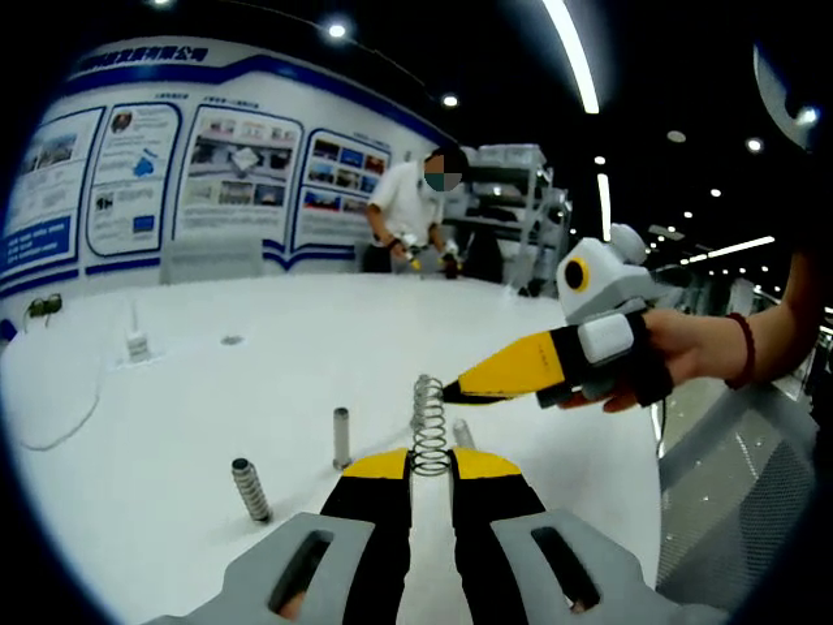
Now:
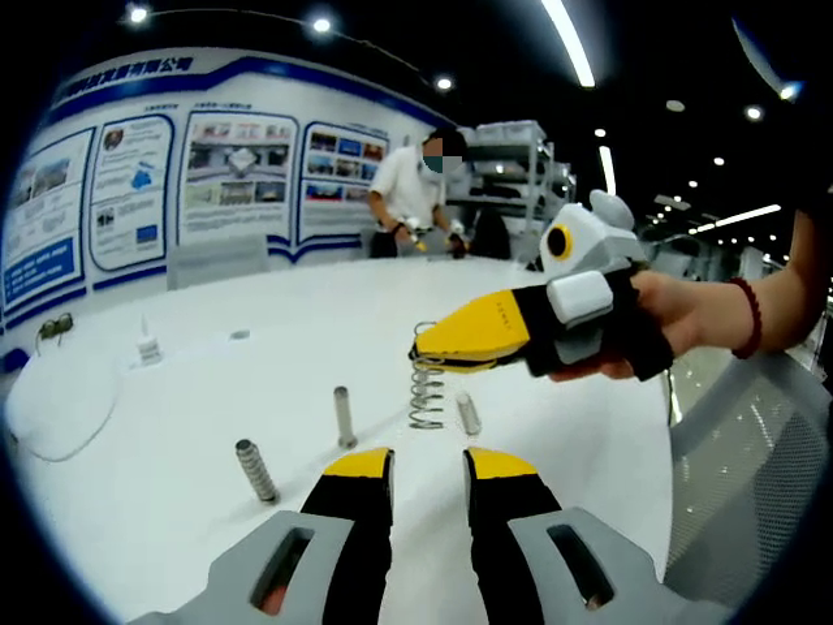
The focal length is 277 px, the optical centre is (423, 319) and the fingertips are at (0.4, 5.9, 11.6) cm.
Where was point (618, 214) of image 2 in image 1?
[635, 250]
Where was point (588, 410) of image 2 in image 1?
[581, 435]
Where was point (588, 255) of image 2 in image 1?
[606, 291]
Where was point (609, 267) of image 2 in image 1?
[629, 308]
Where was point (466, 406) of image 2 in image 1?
[461, 431]
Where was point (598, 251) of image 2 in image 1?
[615, 288]
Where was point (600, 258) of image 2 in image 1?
[617, 295]
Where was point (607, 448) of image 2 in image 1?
[597, 471]
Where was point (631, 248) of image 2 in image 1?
[645, 286]
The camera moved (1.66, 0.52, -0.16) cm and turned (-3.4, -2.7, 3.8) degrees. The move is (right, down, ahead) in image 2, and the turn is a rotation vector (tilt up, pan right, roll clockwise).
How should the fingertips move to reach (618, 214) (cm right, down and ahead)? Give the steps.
Match in image 1: (635, 250)
Lens distortion: too large to triangulate
Estimated depth ≈ 15.5 cm
Right of the camera ≈ 14.4 cm
Down from the camera ≈ -7.7 cm
Offset = (right, down, depth) − fingertips = (14.4, -7.7, 15.5) − (0.4, 5.9, 11.6) = (14.0, -13.6, 3.9) cm
Between the fingers? no
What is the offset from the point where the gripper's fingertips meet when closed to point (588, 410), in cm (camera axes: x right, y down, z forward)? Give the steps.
Match in image 1: (581, 435)
Lens distortion: too large to triangulate
Estimated depth ≈ 26.7 cm
Right of the camera ≈ 19.2 cm
Down from the camera ≈ 10.6 cm
Offset = (right, down, depth) − fingertips = (19.2, 10.6, 26.7) − (0.4, 5.9, 11.6) = (18.8, 4.7, 15.1) cm
Between the fingers? no
